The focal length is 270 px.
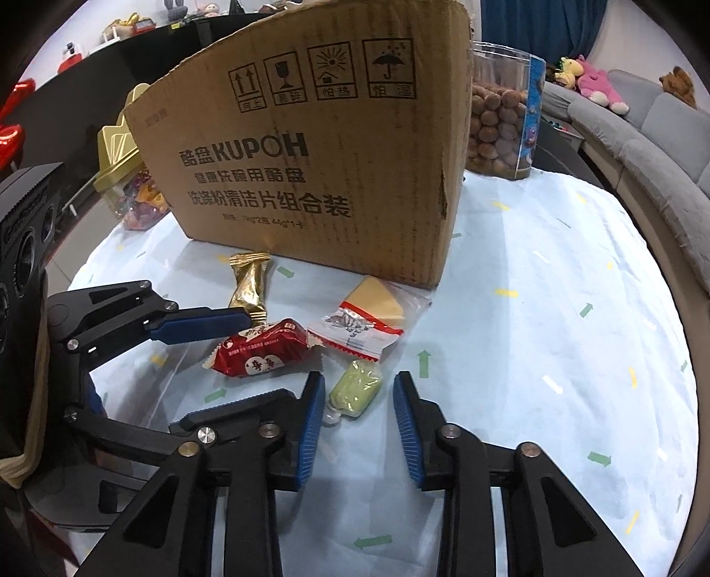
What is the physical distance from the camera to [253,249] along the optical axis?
197 mm

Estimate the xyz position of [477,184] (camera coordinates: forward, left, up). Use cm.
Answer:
(22.4, -11.2, 11.4)

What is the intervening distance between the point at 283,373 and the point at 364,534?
0.09m

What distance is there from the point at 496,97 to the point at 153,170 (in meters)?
0.30

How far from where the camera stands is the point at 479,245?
0.18m

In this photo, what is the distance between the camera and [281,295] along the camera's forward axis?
0.557 ft

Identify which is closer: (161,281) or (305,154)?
(305,154)

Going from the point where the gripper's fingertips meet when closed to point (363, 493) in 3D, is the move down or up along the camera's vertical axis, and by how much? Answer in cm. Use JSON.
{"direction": "down", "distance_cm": 4.5}

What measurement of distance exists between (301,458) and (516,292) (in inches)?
5.88

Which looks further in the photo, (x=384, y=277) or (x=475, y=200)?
(x=475, y=200)

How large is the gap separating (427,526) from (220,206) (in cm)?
22.0

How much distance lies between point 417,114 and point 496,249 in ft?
0.41

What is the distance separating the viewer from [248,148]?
11.5cm

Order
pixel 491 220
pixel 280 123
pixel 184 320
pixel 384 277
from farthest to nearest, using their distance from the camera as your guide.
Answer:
pixel 491 220 → pixel 384 277 → pixel 184 320 → pixel 280 123

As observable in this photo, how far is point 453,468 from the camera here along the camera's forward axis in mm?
63

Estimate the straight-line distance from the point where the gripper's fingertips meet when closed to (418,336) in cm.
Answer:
3.9

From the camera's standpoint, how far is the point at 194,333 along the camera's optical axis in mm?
128

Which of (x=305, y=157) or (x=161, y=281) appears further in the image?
(x=161, y=281)

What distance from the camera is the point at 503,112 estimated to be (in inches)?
7.12

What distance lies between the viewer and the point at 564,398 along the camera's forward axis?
10.7cm

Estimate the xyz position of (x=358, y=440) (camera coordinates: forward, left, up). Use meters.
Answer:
(0.114, 0.000, -0.061)

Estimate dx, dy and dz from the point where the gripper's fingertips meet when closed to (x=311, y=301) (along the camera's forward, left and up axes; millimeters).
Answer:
(35, 30, 39)

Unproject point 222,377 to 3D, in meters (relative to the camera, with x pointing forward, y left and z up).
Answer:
(0.139, 0.078, -0.041)

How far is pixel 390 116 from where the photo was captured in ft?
0.27

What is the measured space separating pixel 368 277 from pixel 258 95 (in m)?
0.12

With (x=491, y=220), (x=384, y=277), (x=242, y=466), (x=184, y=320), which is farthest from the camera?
(x=491, y=220)

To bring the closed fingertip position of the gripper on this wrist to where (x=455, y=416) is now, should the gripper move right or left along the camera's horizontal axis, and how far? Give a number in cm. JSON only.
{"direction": "right", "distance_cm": 4.3}
